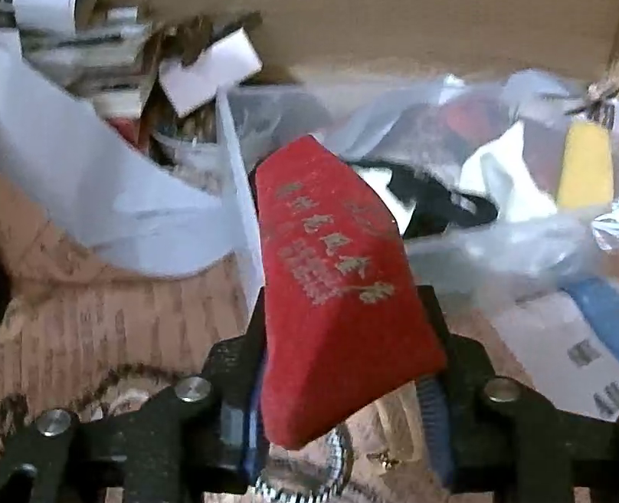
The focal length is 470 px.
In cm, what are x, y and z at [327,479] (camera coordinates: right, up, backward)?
(0.6, -10.1, -19.1)

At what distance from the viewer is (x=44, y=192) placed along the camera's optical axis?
0.804ft

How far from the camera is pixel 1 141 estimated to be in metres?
0.225

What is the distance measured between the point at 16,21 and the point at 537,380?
0.353 m

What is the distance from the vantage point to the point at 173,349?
0.241 m

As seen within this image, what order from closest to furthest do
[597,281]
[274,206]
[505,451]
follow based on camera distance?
[505,451] → [274,206] → [597,281]

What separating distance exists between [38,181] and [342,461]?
22.1 centimetres

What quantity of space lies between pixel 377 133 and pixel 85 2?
0.248 metres

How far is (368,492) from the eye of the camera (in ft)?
0.612

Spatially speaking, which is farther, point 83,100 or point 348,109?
point 348,109

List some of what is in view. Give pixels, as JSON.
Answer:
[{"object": "clear plastic bin", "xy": [236, 176]}]

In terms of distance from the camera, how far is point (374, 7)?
37.5 cm

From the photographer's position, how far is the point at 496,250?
220 mm

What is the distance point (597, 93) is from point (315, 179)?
510 mm

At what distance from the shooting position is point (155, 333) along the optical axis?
24.7 centimetres

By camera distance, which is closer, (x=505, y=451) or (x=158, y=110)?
(x=505, y=451)

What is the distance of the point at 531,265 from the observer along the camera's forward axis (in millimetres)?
245

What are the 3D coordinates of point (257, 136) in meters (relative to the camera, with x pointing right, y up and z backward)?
(-0.037, 0.080, -0.322)
